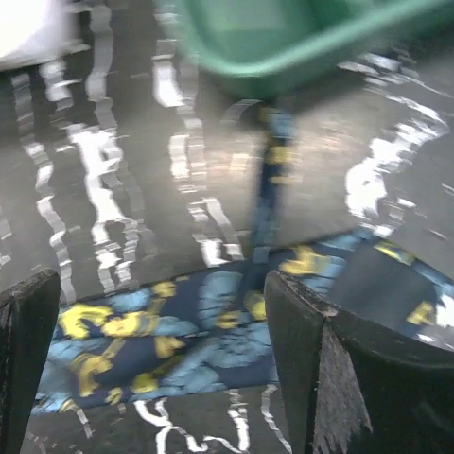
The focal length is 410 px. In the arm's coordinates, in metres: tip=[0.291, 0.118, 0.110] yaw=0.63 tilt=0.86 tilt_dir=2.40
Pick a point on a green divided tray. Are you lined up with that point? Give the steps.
Green divided tray: pixel (265, 43)
Where the gripper would land if lowered vertically: (202, 254)
Error right in the picture ≈ 0.037 m
Error up in the picture ≈ 0.118 m
Picture right, in the arm's axes = (cos(yaw), sin(yaw)) = (cos(0.63), sin(0.63)) = (0.808, 0.589)
Picture up, in the arm's axes = (-sin(yaw), cos(yaw)) = (-0.589, 0.808)
Move = error right * picture right + error up * picture up = 0.037 * (0.808, 0.589) + 0.118 * (-0.589, 0.808) = (-0.040, 0.117) m
New position = tip + move = (0.291, 0.118) + (-0.040, 0.117) = (0.251, 0.235) m
Length of the move = sqrt((-0.040)^2 + 0.117^2) = 0.124 m
Lined up (within 0.02 m)? 0.124 >= 0.02, so no
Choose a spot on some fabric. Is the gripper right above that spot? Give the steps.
Fabric: pixel (159, 340)
Where the gripper would land if lowered vertically: (202, 254)
Error right in the picture ≈ -0.026 m
Error up in the picture ≈ -0.053 m
Picture right, in the arm's axes = (cos(yaw), sin(yaw)) = (cos(0.63), sin(0.63)) = (0.808, 0.589)
Picture up, in the arm's axes = (-sin(yaw), cos(yaw)) = (-0.589, 0.808)
Move = error right * picture right + error up * picture up = -0.026 * (0.808, 0.589) + (-0.053) * (-0.589, 0.808) = (0.010, -0.058) m
New position = tip + move = (0.291, 0.118) + (0.010, -0.058) = (0.301, 0.060) m
Length of the move = sqrt(0.010^2 + (-0.058)^2) = 0.059 m
Lined up (within 0.02 m)? 0.059 >= 0.02, so no
